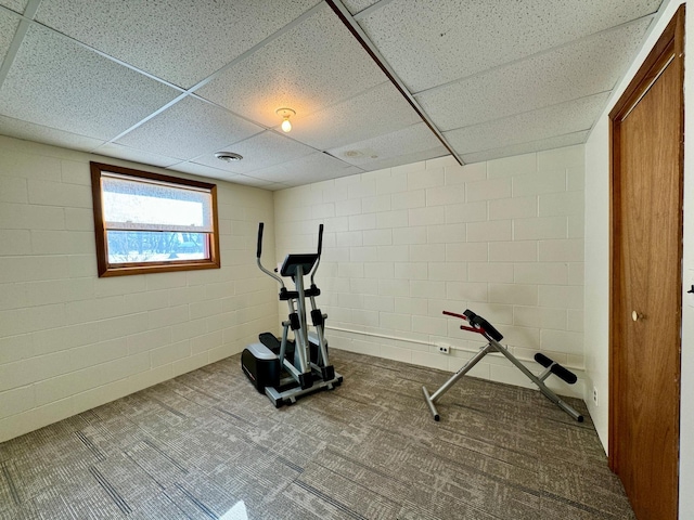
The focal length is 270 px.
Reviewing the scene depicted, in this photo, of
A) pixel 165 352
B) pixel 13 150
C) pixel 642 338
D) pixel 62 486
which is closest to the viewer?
pixel 642 338

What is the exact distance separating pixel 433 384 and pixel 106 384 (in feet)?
9.73

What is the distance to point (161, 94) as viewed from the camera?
148 cm

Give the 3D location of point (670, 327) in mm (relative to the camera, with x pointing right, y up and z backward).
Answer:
(1197, -251, -1008)

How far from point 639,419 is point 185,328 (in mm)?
3591

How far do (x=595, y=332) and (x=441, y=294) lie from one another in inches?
47.9

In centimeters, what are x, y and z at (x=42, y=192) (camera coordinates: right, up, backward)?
(-238, 53, -213)

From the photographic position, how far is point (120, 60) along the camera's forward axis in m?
1.20

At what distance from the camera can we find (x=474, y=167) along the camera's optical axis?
2623 millimetres

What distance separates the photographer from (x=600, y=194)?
175cm

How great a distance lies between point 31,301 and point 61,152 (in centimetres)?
121

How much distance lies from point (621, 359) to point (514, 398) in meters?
1.07

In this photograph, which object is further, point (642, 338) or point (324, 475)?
point (324, 475)

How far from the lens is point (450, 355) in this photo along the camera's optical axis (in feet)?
9.24

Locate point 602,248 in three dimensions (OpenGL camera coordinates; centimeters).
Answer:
(159, 7, -170)

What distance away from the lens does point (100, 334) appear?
94.7 inches

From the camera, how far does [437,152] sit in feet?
8.36

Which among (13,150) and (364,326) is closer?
(13,150)

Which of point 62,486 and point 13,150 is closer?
point 62,486

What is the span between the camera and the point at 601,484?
1.46m

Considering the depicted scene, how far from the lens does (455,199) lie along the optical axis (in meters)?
2.72

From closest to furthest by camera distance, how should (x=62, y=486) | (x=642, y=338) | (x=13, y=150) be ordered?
(x=642, y=338) < (x=62, y=486) < (x=13, y=150)

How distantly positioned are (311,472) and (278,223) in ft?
10.2
